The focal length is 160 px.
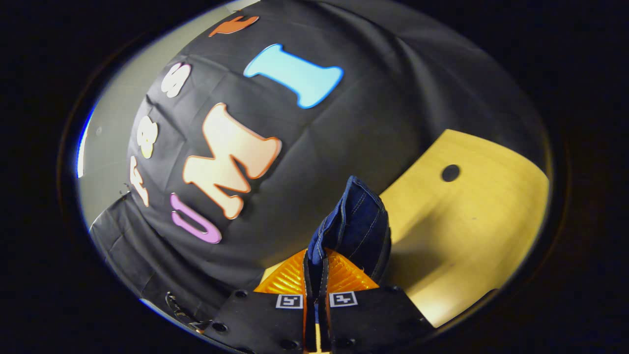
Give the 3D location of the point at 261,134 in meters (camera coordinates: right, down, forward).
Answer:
(-0.165, -0.165, 0.456)

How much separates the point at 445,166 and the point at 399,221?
21.4cm

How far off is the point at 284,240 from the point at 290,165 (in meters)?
0.369

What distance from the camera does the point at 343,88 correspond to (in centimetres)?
39.3

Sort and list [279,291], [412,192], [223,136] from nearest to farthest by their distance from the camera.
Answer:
1. [279,291]
2. [412,192]
3. [223,136]

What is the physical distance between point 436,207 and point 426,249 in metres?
0.113

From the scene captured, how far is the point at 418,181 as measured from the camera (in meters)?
0.388

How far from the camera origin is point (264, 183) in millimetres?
515

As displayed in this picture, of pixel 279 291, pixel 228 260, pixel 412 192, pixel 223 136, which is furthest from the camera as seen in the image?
pixel 228 260

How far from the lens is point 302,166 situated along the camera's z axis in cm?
48.4

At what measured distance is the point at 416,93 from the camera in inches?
14.86

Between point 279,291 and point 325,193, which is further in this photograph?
point 325,193

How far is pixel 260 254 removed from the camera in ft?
2.238

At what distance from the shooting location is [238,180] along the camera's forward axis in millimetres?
518

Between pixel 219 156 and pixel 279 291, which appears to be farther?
pixel 219 156

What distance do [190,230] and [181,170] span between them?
0.382 meters

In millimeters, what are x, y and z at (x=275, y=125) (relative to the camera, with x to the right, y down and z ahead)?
(-118, -193, 445)

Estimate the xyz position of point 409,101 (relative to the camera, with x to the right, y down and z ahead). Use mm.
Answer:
(313, -297, 390)

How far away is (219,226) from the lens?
61.3 centimetres

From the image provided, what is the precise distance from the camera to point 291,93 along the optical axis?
41.3 centimetres

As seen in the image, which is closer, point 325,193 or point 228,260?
point 325,193

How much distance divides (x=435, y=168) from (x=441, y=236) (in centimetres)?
23.0

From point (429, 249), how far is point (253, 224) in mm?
603
